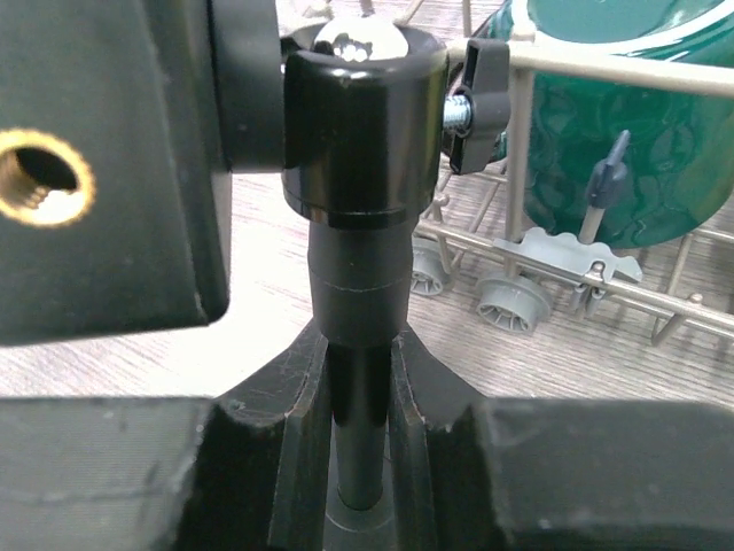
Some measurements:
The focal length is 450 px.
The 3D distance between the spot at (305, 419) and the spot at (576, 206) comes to 14.4 centimetres.
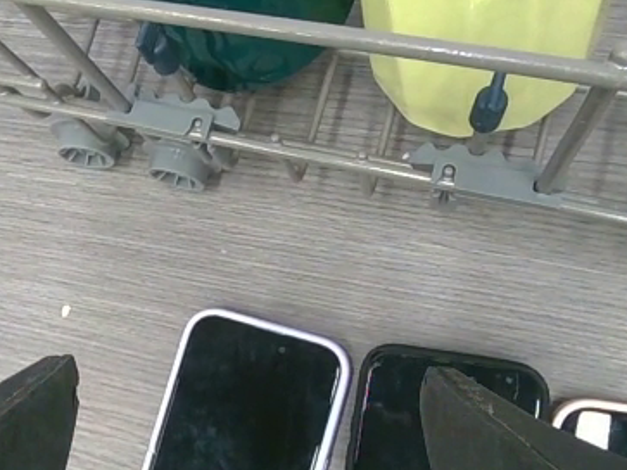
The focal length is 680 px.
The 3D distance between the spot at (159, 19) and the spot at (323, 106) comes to 16.4 centimetres.
